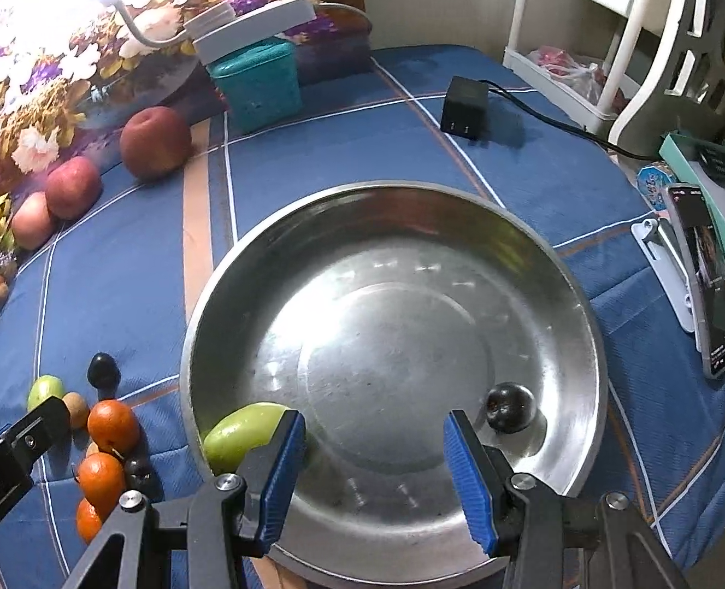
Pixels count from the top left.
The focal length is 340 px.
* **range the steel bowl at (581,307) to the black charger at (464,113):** 199mm.
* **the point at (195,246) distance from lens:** 237mm.
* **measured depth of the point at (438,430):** 169mm.
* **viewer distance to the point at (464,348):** 189mm.
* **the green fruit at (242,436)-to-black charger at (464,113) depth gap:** 127mm.
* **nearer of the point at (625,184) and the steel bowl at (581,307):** The steel bowl at (581,307).
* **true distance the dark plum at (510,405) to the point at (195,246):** 242mm.
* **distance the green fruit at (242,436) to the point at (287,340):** 74mm.
